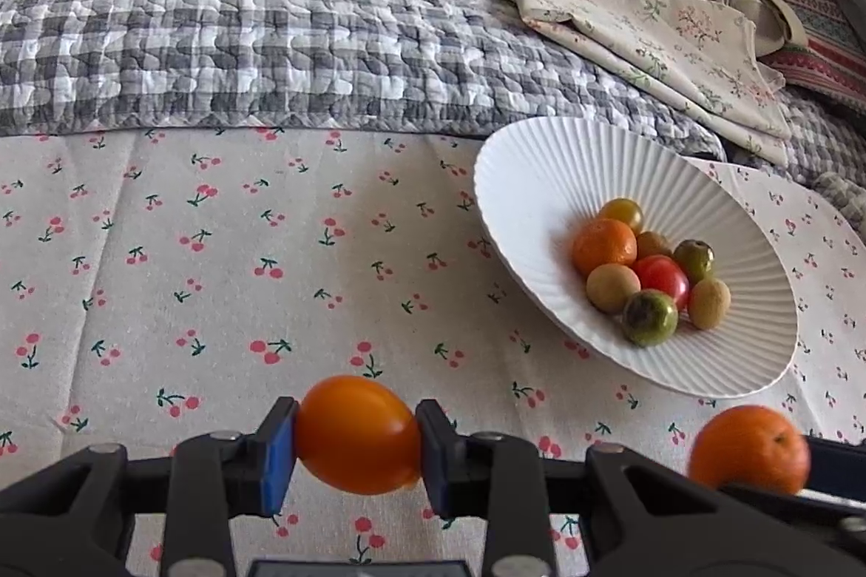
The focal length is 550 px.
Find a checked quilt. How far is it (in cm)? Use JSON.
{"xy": [188, 29], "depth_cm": 32.9}
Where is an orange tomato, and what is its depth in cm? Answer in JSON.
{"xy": [355, 436], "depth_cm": 13.1}
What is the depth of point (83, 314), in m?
0.24
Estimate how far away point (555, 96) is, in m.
0.37
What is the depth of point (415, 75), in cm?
35.6
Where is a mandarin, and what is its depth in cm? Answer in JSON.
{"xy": [751, 450], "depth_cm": 12.9}
